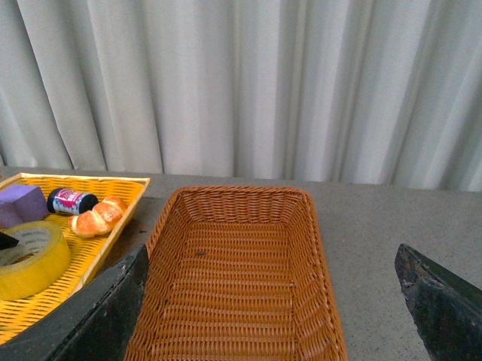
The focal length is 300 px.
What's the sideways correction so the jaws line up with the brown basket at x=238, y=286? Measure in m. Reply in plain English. 0.013 m to the left or so.
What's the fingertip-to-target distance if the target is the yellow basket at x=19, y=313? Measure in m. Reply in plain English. I'd put it at 0.439 m.
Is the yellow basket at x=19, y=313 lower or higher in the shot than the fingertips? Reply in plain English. The yellow basket at x=19, y=313 is lower in the shot.
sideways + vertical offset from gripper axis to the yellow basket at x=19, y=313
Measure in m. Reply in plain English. It's 0.299 m to the left and 0.272 m down.
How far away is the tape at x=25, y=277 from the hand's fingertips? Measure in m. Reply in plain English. 0.432 m from the fingertips.
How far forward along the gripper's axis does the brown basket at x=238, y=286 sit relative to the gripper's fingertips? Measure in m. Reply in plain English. About 0.217 m.
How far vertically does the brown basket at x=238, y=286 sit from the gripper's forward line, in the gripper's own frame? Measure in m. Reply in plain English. The brown basket at x=238, y=286 is 0.266 m down.
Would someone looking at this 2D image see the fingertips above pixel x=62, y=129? No.
